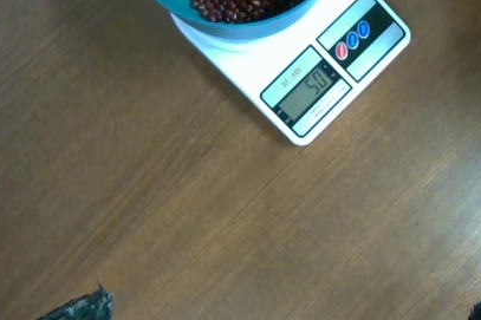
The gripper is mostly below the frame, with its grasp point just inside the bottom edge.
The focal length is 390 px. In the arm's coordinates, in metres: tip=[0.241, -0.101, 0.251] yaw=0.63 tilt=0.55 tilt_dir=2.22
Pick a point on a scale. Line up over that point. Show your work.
Scale: pixel (301, 70)
Going straight down, the gripper lands at: (298, 247)
Gap right in the picture ≈ 0.003 m
Gap up in the picture ≈ 0.160 m
Picture right, in the arm's axes = (cos(yaw), sin(yaw)) = (cos(0.63), sin(0.63)) = (0.808, 0.589)
Picture up, in the arm's axes = (-sin(yaw), cos(yaw)) = (-0.589, 0.808)
Move = gap right × picture right + gap up × picture up = 0.003 × (0.808, 0.589) + 0.160 × (-0.589, 0.808) = (-0.092, 0.131) m
New position = tip + move = (0.241, -0.101) + (-0.092, 0.131) = (0.149, 0.030) m
Length of the move = √((-0.092)² + 0.131²) = 0.160 m
Already lined up (within 0.02 m)? 0.160 ≥ 0.02, so no
